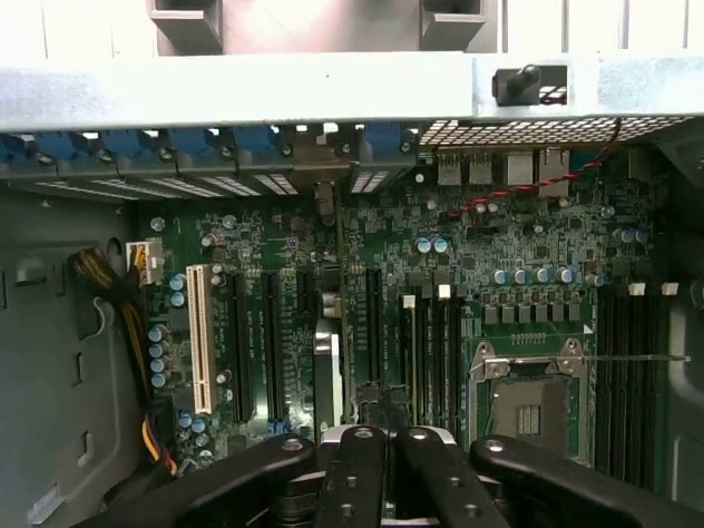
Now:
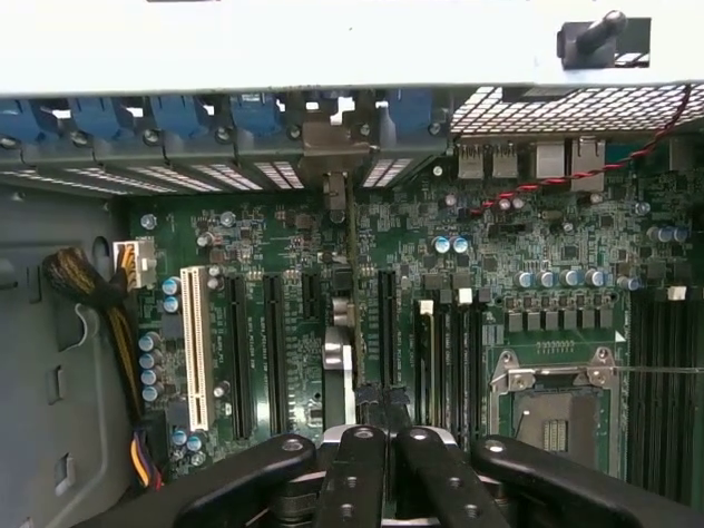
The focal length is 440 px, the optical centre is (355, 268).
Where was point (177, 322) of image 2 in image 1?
[183, 315]
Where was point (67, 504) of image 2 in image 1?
[88, 474]
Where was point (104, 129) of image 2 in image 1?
[127, 149]
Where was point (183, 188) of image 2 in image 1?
[188, 194]
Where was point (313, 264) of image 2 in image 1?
[307, 263]
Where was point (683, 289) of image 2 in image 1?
[642, 285]
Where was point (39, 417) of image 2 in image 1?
[64, 396]
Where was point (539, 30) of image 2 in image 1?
[476, 75]
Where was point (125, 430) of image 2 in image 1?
[136, 413]
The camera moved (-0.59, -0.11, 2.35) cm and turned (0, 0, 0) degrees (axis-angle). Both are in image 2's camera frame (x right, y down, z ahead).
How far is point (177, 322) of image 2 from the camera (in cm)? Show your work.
In image 1: (183, 315)
Lens distortion: small
Corrected for the turn = (183, 315) rotated by (0, 0, 0) degrees = (183, 315)
Disparity in y = 315 - 322 = -7 px, too small to triangulate
Depth by eye: about 23.2 cm
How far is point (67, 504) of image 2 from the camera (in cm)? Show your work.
In image 1: (88, 474)
Lens distortion: small
Corrected for the turn = (88, 474) rotated by (0, 0, 0) degrees = (88, 474)
Disparity in y = 474 - 504 = -30 px
Pixels from centre = 474 - 268 = 206 px
Depth = (focal length * move down - pixels from centre * move ahead) / disparity = (440 * (-0.11) - 206 * 2.35) / (-30) = (-48.4 - 484.1) / (-30) = -532.5 / (-30) = 17.8 cm
